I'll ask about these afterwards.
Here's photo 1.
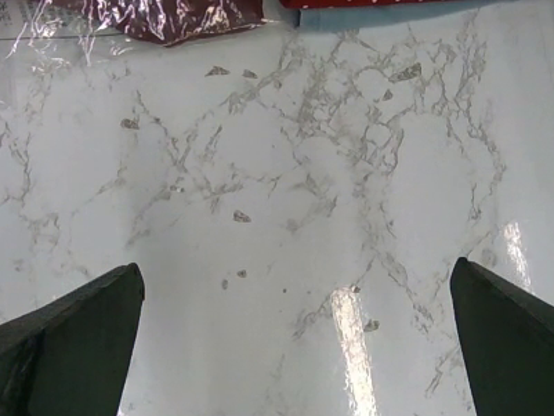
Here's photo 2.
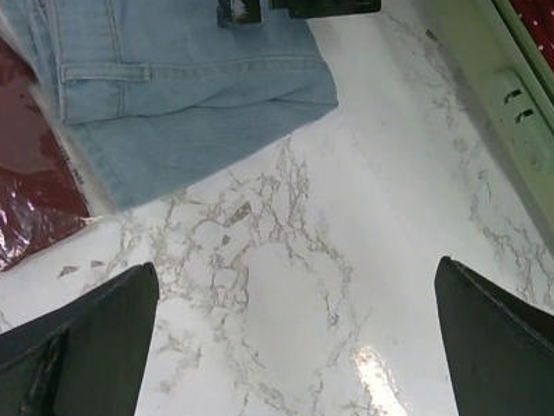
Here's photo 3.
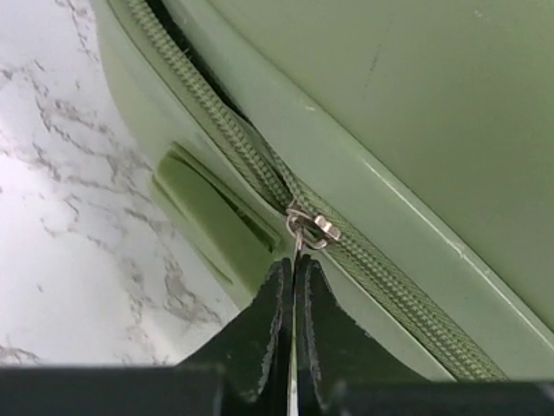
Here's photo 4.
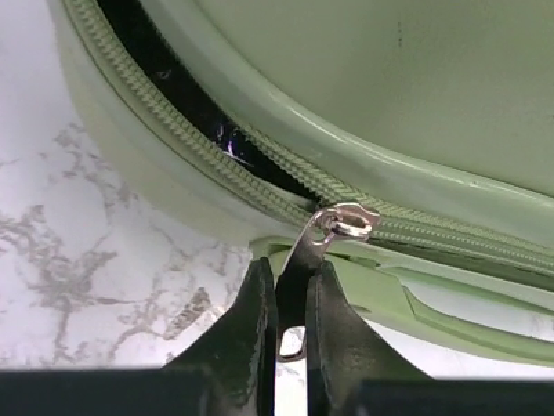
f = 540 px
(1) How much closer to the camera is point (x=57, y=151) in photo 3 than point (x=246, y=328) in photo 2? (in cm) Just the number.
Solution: 14.7
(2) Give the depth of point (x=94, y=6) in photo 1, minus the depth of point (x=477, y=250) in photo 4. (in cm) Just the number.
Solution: 15.7
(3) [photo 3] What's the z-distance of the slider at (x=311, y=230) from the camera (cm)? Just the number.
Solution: 13.4
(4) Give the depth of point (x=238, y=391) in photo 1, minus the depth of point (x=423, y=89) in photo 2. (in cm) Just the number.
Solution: -14.5
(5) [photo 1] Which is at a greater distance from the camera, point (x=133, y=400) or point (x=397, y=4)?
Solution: point (x=397, y=4)
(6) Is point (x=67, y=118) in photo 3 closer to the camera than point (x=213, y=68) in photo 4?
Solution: no
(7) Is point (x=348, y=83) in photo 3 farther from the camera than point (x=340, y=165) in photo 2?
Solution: no
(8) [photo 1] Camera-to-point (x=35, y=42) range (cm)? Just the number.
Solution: 30.8
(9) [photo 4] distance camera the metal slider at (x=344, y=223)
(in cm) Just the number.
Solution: 13.4
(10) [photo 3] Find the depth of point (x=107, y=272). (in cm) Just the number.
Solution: 23.0
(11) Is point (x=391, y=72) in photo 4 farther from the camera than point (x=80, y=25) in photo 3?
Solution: no
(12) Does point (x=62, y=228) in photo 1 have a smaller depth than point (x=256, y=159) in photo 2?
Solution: yes
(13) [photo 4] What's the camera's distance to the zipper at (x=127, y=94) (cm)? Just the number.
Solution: 12.9
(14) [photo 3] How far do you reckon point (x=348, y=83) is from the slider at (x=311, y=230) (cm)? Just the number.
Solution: 3.7
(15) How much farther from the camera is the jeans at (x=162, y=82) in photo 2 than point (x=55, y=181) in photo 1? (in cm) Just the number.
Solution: 8.3
